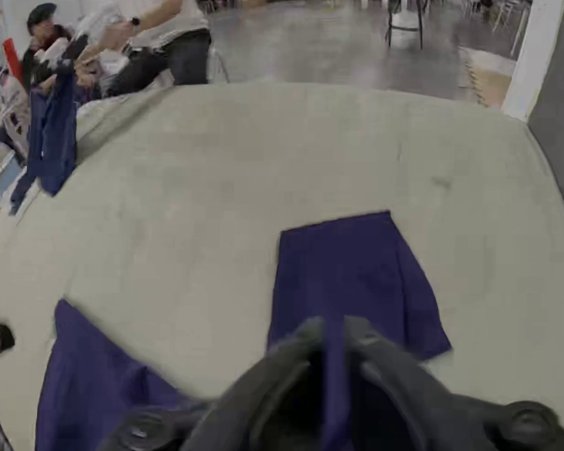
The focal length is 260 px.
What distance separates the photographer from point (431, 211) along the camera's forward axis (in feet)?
1.096

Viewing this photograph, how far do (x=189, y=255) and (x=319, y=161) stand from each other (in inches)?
10.36

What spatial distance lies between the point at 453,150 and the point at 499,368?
38.3 centimetres

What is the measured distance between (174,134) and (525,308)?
30.14 inches

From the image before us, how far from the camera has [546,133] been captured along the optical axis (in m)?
0.328

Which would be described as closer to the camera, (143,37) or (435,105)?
(435,105)

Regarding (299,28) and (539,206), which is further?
(299,28)

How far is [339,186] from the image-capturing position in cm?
39.5

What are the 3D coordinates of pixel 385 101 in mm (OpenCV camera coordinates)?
(236, -296, 532)

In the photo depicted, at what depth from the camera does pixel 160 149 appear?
56.7 centimetres

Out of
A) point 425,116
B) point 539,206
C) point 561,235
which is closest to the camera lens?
point 561,235

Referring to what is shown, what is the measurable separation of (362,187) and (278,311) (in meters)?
0.225

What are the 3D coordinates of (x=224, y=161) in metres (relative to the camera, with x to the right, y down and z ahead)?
(-0.113, -0.121, 0.486)

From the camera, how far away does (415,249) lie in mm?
307

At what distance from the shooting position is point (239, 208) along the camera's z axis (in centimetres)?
40.7

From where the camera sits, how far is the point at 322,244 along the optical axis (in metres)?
0.337

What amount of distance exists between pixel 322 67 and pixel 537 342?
7.498 ft

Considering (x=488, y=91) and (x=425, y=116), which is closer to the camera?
(x=425, y=116)

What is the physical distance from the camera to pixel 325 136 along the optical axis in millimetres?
478

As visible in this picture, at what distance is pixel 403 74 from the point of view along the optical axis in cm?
164.1

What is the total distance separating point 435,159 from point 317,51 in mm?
2438

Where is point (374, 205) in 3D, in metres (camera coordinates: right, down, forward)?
(0.134, -0.028, 0.361)

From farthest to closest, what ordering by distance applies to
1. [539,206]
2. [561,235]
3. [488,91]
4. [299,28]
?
[299,28] > [488,91] > [539,206] > [561,235]
